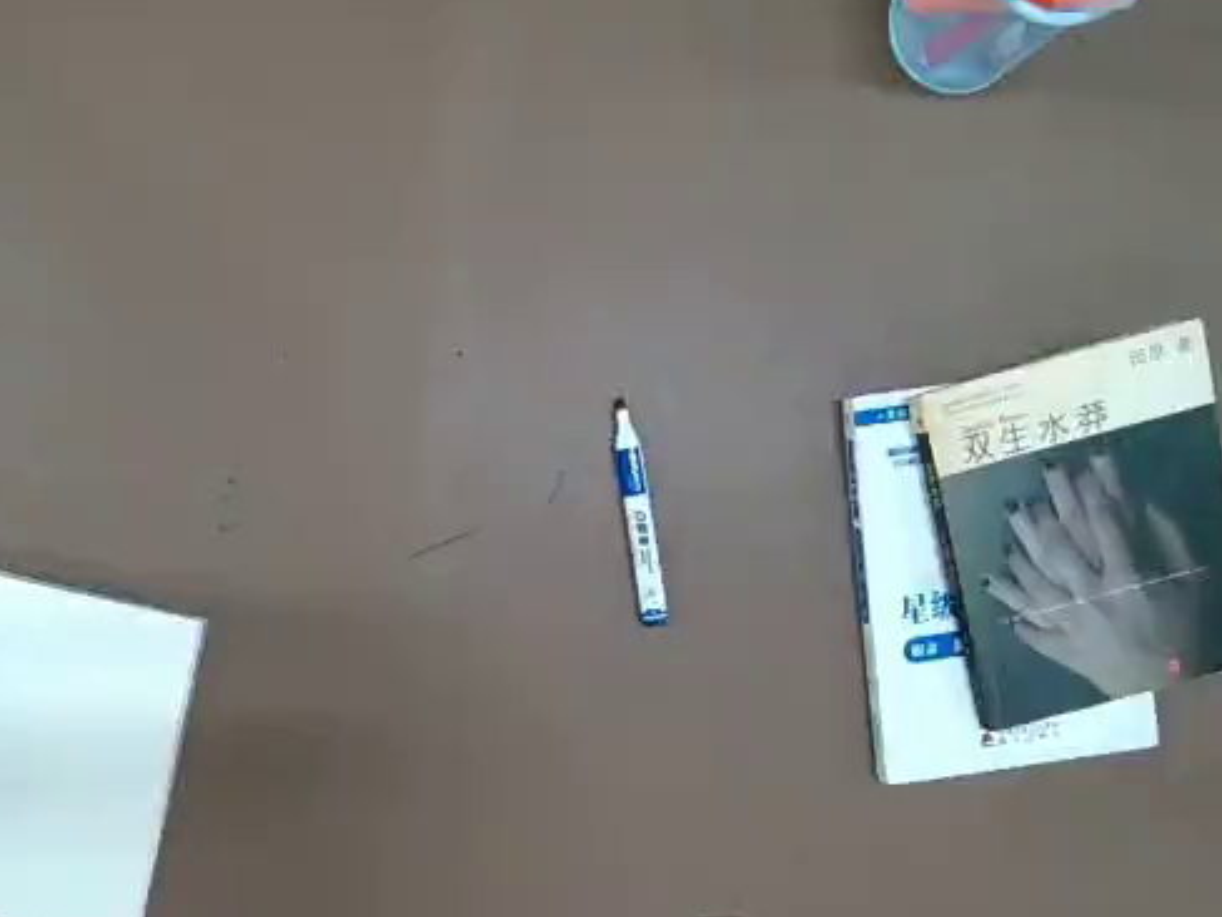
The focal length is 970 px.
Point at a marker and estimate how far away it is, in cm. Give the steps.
Location: (627, 444)
Endpoints: (620, 399), (655, 624)
Span in pixels = sqrt((655 - 620)**2 + (624 - 399)**2) = 228 px
Physical span ~ 13.6 cm
Distance from the camera = focal length * physical span / span in pixels = 970 * 13.6 / 228 = 57.9 cm
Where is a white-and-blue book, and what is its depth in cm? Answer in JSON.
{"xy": [922, 702], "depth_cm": 59.5}
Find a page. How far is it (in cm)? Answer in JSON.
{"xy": [63, 707], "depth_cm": 57.7}
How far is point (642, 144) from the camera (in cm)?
56.7
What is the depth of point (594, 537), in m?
0.59
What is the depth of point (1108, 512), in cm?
56.8
